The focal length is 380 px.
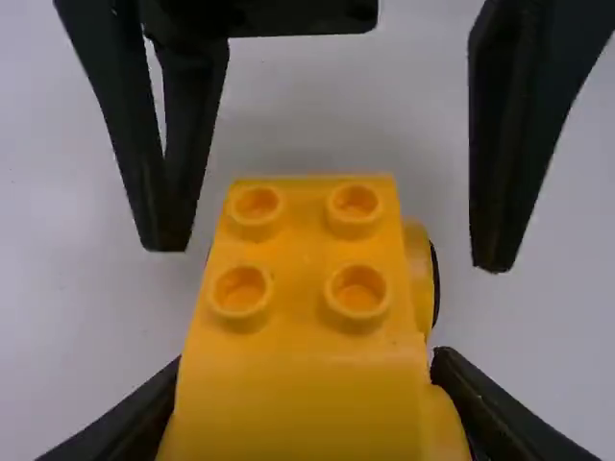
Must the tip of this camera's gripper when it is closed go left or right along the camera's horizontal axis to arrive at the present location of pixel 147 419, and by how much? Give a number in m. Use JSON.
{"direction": "left", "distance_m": 0.028}

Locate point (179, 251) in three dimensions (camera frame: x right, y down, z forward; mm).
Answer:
(-35, 4, 96)

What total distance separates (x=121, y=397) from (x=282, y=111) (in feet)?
0.473

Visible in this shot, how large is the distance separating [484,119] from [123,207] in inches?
5.19

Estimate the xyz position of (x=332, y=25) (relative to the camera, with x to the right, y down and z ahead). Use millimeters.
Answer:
(6, -67, 120)

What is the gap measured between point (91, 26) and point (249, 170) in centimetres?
9.0

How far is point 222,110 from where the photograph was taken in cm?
19.1

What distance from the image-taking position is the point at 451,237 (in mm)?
142

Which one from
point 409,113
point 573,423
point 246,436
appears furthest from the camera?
point 409,113

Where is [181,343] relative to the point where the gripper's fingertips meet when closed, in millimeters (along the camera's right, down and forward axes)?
(-41, -1, 19)

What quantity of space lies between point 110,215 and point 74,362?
0.058 metres

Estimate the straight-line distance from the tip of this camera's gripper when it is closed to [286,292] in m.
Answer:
0.041

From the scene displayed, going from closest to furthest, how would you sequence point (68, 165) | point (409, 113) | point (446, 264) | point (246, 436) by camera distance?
point (246, 436), point (446, 264), point (68, 165), point (409, 113)

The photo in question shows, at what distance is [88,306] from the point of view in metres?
0.120

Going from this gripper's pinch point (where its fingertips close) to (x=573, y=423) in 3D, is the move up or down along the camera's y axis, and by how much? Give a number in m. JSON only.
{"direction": "down", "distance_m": 0.018}

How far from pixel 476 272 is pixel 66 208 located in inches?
6.20

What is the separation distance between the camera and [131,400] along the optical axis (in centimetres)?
6.5

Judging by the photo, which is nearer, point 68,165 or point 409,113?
point 68,165

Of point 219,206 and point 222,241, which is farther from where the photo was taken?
point 219,206

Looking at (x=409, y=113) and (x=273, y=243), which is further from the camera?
(x=409, y=113)

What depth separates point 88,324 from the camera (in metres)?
0.117

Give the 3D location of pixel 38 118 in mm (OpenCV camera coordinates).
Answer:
(-137, -57, 183)

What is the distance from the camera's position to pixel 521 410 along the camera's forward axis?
0.062m

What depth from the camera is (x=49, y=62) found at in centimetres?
21.8

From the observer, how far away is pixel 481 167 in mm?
92

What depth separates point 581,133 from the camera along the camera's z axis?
0.616 ft

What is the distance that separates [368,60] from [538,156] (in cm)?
18.2
